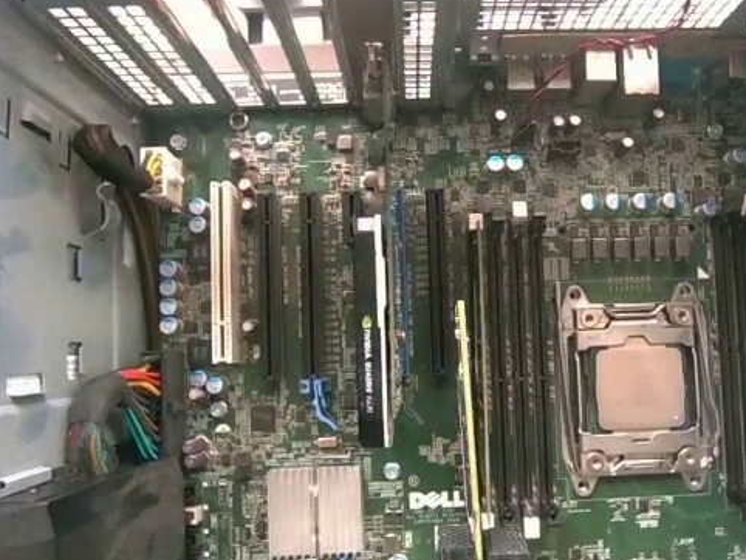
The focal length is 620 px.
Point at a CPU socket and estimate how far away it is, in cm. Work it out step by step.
Position in the image: (638, 390)
Opposite edges: (635, 304), (641, 474)
Size in pixels = √((641 - 635)² + (474 - 304)²) = 170 px
True size ≈ 8.3 cm
Depth = focal length · true size / size in pixels = 620 · 8.3 / 170 = 30.3 cm
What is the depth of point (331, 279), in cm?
30.0
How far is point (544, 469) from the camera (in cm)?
29.6
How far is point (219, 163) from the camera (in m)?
0.30
